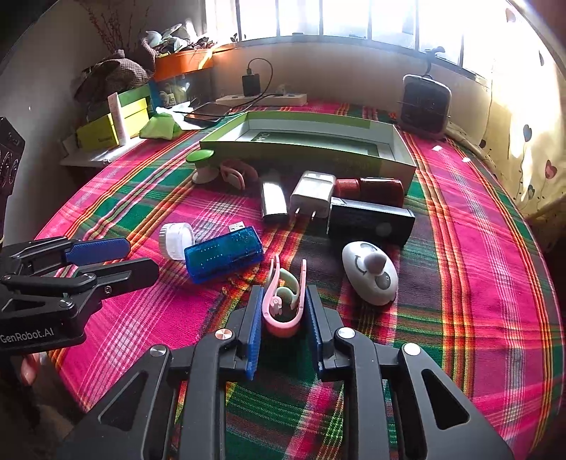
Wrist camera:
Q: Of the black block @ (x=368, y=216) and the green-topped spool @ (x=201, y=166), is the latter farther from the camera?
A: yes
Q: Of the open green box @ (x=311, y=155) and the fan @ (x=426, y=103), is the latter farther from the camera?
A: yes
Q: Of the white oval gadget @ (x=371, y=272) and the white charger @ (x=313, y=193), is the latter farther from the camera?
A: yes
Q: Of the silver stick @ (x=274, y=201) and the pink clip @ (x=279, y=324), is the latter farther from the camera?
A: no
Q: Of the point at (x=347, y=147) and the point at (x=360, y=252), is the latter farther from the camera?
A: no
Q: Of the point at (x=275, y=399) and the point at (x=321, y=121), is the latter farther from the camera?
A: yes
